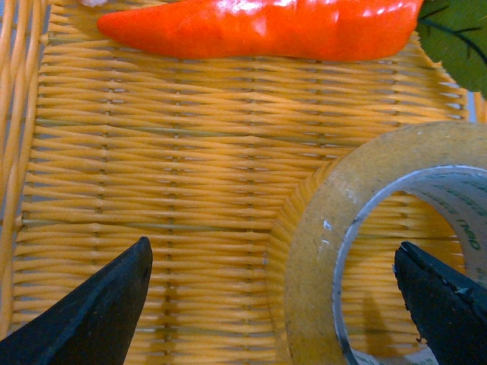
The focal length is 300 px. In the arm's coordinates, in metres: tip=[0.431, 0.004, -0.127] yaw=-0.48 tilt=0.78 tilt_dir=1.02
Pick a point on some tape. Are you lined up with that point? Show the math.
Tape: pixel (319, 252)
Spot straight below the gripper: (269, 250)
Offset right in the image ≈ 0.011 m
Offset up in the image ≈ -0.002 m
Image right, in the arm's axes = (cos(yaw), sin(yaw)) = (cos(-0.48), sin(-0.48)) = (0.887, -0.462)
Image up, in the arm's axes = (-sin(yaw), cos(yaw)) = (0.462, 0.887)
Move = offset right × image right + offset up × image up = 0.011 × (0.887, -0.462) + (-0.002) × (0.462, 0.887) = (0.009, -0.007) m
New position = tip + move = (0.431, 0.004) + (0.009, -0.007) = (0.440, -0.003) m
Distance to move = √(0.009² + (-0.007)²) = 0.011 m
Lined up (within 0.02 m)? 0.011 < 0.02, so yes
